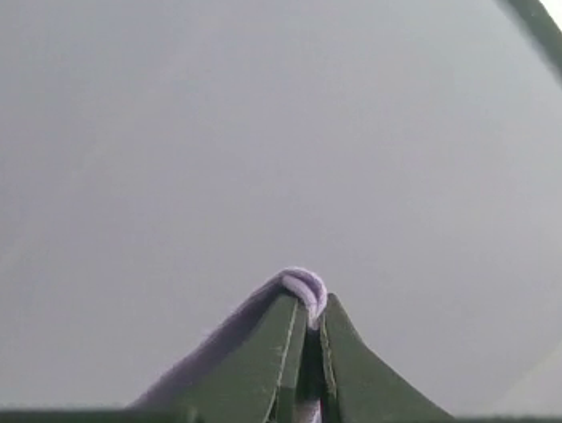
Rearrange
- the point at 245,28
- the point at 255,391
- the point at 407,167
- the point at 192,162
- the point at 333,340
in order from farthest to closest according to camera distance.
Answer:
the point at 407,167 > the point at 192,162 > the point at 245,28 > the point at 333,340 > the point at 255,391

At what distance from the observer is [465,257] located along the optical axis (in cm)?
96.7

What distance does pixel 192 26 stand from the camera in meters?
0.740

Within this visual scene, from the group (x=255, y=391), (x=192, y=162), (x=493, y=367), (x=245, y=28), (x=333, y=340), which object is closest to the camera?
(x=255, y=391)

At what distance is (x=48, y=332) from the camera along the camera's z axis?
33.87 inches

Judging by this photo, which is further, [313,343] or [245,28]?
[245,28]

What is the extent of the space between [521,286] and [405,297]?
0.212 meters

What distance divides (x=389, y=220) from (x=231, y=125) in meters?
0.274

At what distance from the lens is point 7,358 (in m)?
0.864

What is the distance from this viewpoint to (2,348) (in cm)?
85.7

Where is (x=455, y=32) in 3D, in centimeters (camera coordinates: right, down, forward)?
(23.3, -23.7, 82.8)

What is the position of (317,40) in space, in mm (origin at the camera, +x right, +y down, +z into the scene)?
(46, -211, 781)

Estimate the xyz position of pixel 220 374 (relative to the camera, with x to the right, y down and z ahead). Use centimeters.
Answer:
(-0.9, 2.4, 9.2)

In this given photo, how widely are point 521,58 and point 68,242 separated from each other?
2.179 feet

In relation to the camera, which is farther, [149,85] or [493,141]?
[493,141]

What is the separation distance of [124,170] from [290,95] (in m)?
0.228

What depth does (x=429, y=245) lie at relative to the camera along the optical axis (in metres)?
0.943

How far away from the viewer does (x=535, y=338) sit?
42.58 inches

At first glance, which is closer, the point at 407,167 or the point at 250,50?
the point at 250,50

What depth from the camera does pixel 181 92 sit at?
0.766 meters

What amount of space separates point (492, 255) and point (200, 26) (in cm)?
56.9

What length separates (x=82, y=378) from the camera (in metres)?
0.901

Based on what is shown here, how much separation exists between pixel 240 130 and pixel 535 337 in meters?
0.657
